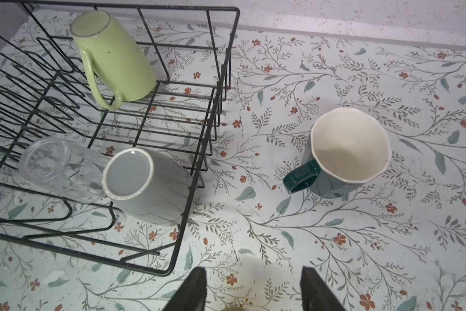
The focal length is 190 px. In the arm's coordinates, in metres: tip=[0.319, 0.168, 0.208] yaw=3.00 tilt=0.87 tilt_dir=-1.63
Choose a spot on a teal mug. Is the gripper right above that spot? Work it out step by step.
Teal mug: pixel (339, 147)
Going straight down, the gripper lands at: (264, 263)
Offset right in the picture ≈ 0.096 m
Offset up in the picture ≈ 0.121 m
Picture right, in the arm's axes = (cos(yaw), sin(yaw)) = (cos(3.00), sin(3.00)) = (-0.990, 0.141)
Picture up, in the arm's axes = (-sin(yaw), cos(yaw)) = (-0.141, -0.990)
Move = offset right · picture right + offset up · picture up = 0.096 · (-0.990, 0.141) + 0.121 · (-0.141, -0.990) = (-0.112, -0.106) m
Goal = tip + move = (0.319, 0.168) + (-0.112, -0.106) = (0.207, 0.062) m
Distance to move = √((-0.112)² + (-0.106)²) = 0.154 m
Lined up (within 0.02 m)? 0.154 ≥ 0.02, so no
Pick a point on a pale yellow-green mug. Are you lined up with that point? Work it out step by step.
Pale yellow-green mug: pixel (112, 56)
Going straight down, the gripper lands at: (264, 263)
Offset right in the picture ≈ -0.217 m
Offset up in the picture ≈ 0.266 m
Picture right, in the arm's axes = (cos(yaw), sin(yaw)) = (cos(3.00), sin(3.00)) = (-0.990, 0.141)
Picture up, in the arm's axes = (-sin(yaw), cos(yaw)) = (-0.141, -0.990)
Move = offset right · picture right + offset up · picture up = -0.217 · (-0.990, 0.141) + 0.266 · (-0.141, -0.990) = (0.177, -0.294) m
Goal = tip + move = (0.319, 0.168) + (0.177, -0.294) = (0.496, -0.126) m
Distance to move = √(0.177² + (-0.294)²) = 0.343 m
Lined up (within 0.02 m)? 0.343 ≥ 0.02, so no
